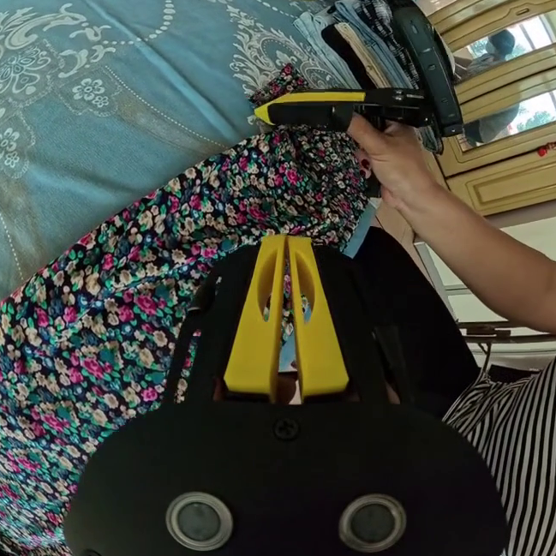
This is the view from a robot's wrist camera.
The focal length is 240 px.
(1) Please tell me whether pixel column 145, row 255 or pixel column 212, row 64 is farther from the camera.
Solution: pixel column 212, row 64
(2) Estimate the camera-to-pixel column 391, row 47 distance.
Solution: 35.3 centimetres
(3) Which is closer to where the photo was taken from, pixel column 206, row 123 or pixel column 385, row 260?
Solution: pixel column 206, row 123
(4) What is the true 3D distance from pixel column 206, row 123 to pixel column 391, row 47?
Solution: 48.6 centimetres
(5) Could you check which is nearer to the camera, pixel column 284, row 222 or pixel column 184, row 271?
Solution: pixel column 184, row 271
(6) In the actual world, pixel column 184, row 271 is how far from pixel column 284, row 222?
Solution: 15.0 centimetres
